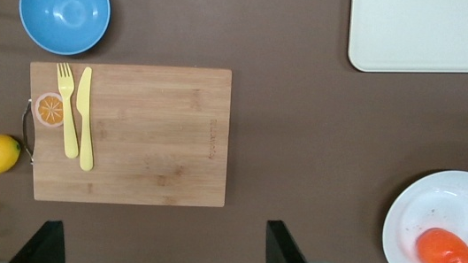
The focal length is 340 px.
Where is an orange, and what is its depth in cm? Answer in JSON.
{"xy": [48, 108], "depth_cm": 56.6}
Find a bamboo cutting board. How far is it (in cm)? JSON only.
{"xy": [160, 119], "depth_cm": 57.6}
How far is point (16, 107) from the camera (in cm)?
58.3
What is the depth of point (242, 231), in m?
0.616
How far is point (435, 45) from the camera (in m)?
0.575
